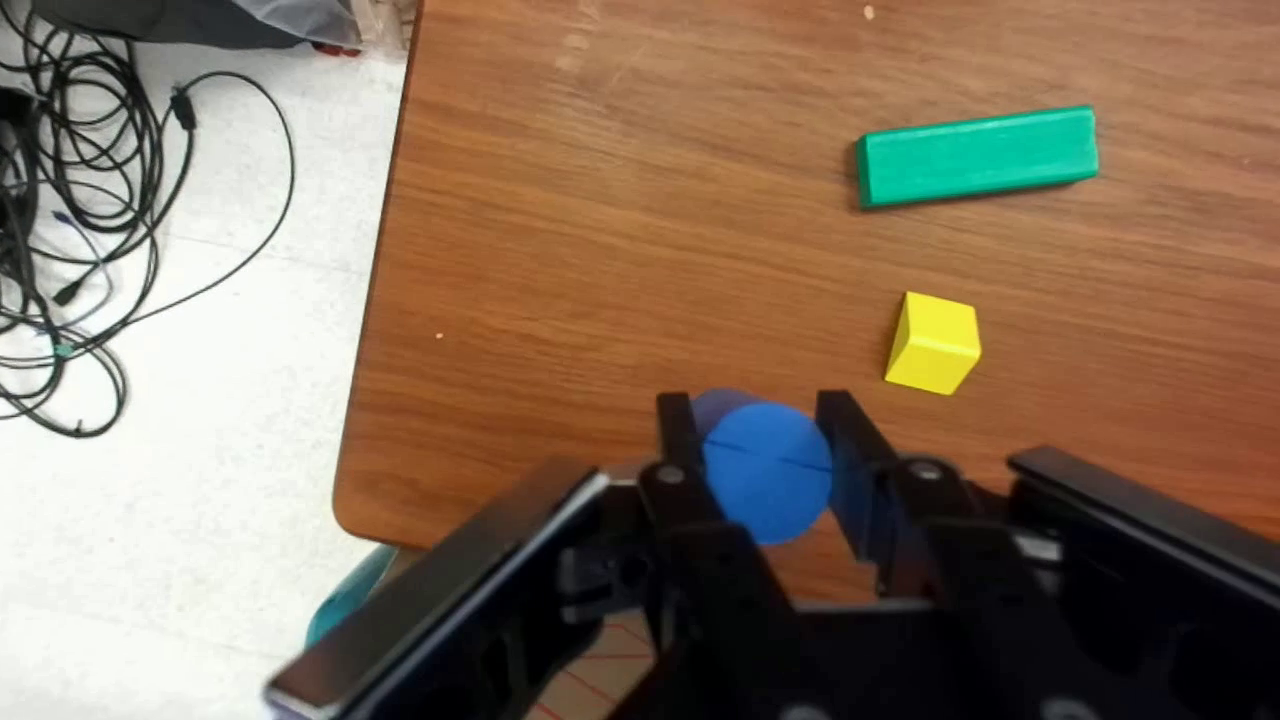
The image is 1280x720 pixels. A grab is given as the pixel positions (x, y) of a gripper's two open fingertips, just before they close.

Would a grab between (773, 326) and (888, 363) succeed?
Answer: No

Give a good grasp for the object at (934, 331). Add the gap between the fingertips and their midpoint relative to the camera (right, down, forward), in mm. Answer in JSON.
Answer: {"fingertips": [[870, 330], [988, 364]], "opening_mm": 51, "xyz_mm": [123, -5, 311]}

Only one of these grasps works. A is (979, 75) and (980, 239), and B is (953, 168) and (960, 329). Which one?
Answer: A

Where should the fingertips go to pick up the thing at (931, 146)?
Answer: [[961, 98], [973, 222]]

